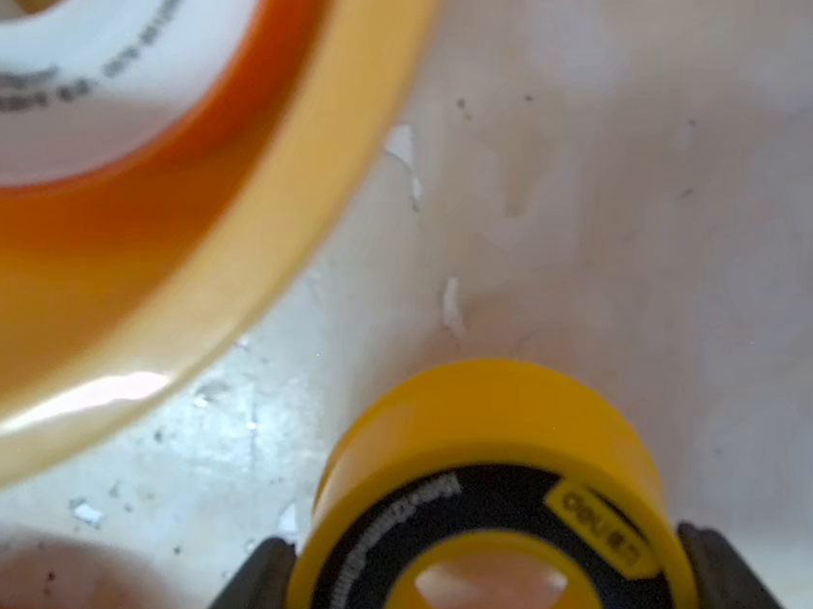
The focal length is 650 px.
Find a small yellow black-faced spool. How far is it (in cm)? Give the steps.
Location: (492, 466)
Opposite edges: (292, 580), (693, 580)
Apparent size = 693 - 292 = 401 px
True size: about 5.1 cm
Distance from the camera = focal length * true size / apparent size = 650 * 5.1 / 401 = 8.3 cm
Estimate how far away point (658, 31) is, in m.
0.107
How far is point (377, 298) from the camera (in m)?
0.112
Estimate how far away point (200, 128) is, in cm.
8.5
